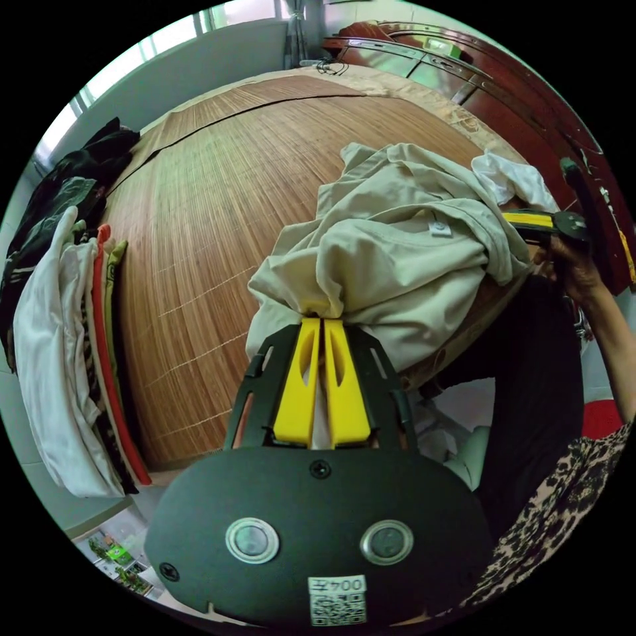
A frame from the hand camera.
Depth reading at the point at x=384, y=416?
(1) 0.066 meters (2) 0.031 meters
(1)

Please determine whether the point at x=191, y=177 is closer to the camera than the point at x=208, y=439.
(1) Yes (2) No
(2)

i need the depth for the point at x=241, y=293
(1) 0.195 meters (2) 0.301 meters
(1)

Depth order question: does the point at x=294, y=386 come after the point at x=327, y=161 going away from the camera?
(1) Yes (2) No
(2)

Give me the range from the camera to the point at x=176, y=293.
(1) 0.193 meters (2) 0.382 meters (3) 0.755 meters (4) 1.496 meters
(1)

